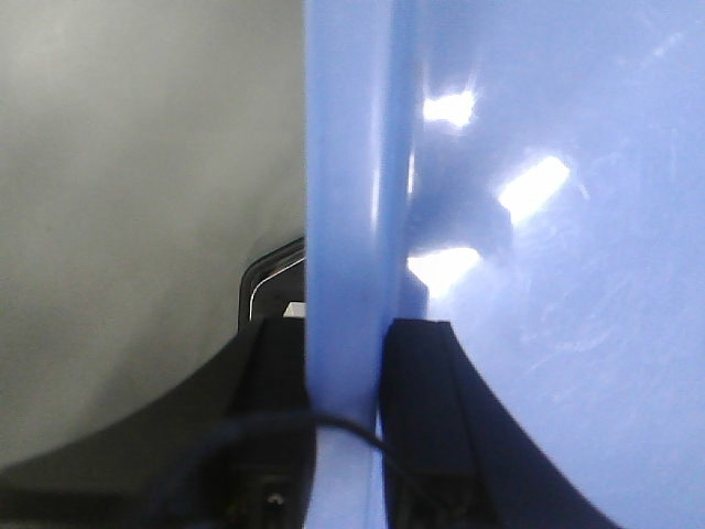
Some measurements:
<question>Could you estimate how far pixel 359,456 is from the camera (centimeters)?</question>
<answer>10.6 centimeters</answer>
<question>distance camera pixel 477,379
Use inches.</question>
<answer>3.5 inches</answer>
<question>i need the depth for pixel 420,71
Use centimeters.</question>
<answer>14.0 centimeters</answer>
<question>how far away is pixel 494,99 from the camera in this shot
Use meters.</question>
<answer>0.141 meters</answer>
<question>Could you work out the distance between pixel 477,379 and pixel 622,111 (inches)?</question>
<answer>3.7 inches</answer>
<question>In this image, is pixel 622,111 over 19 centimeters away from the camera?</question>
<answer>no</answer>
